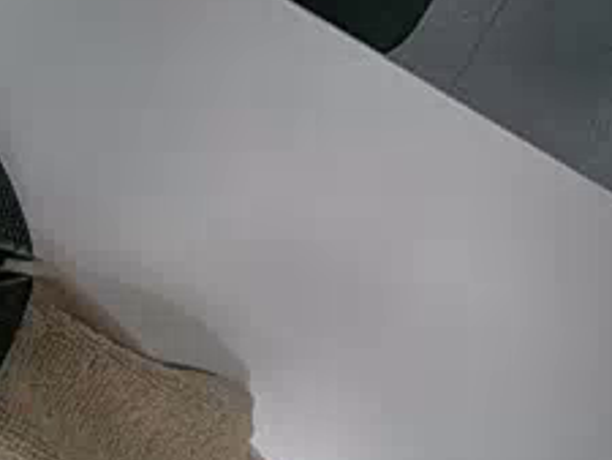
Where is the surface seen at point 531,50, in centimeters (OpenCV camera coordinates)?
(40.3, -32.4, 114.8)

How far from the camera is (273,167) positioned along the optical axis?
200 millimetres

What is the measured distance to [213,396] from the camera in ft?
0.731

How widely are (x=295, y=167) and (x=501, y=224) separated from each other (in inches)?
3.40

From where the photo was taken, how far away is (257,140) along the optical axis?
195 millimetres

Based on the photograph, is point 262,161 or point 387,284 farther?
point 387,284

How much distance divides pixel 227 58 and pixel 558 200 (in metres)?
0.138

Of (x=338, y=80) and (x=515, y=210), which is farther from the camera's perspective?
(x=515, y=210)

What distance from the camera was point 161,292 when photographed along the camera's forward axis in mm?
207

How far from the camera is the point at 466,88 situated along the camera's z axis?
3.737 ft

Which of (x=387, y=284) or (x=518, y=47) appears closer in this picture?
(x=387, y=284)

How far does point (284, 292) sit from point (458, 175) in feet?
0.247

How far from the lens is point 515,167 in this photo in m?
0.227

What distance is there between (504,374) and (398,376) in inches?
1.97

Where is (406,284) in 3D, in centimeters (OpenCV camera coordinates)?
(3.8, 2.1, 23.5)

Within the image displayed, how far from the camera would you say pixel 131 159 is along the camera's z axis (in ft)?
0.609

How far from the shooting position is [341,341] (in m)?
0.237

